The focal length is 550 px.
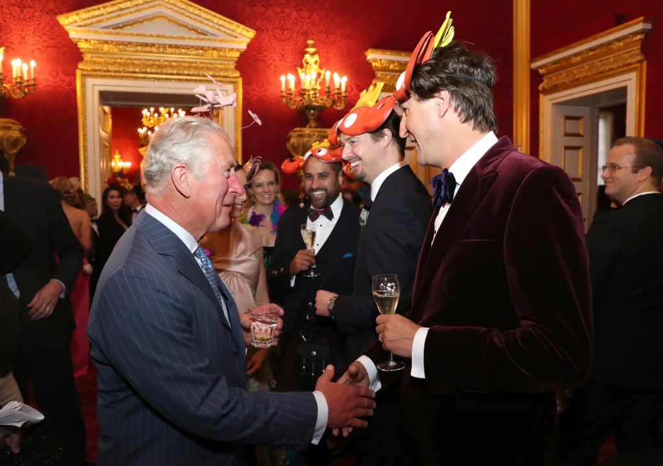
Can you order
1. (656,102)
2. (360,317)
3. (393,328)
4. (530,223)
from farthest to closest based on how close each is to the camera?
1. (656,102)
2. (360,317)
3. (393,328)
4. (530,223)

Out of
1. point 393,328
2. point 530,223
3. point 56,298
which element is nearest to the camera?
point 530,223

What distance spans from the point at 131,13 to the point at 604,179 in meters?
5.96

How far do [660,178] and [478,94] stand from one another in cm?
189

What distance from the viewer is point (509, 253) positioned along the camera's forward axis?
1.29 metres

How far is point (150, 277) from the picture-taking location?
4.29 ft

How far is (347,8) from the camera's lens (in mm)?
7922

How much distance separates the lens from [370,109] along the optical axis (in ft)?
8.48

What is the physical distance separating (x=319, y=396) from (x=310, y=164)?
226 centimetres

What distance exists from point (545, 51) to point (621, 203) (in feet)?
19.2

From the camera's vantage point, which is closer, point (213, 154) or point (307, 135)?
point (213, 154)

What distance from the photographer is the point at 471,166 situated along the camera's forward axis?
1.53m

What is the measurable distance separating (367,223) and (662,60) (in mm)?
5853

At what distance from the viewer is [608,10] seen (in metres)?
7.12

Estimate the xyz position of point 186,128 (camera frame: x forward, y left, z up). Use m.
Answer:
(1.48, 0.39, 0.28)

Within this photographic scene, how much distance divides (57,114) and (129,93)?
0.92 meters

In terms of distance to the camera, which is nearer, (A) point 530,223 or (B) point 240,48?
(A) point 530,223

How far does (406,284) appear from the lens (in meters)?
2.22

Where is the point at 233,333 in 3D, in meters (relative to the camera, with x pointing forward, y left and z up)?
(1.58, 0.28, -0.29)

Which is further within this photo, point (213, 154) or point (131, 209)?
point (131, 209)

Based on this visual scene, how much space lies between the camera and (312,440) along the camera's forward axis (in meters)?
1.45

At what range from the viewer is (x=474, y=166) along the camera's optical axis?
4.87ft

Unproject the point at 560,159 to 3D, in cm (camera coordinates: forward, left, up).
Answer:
(812, -336, 108)
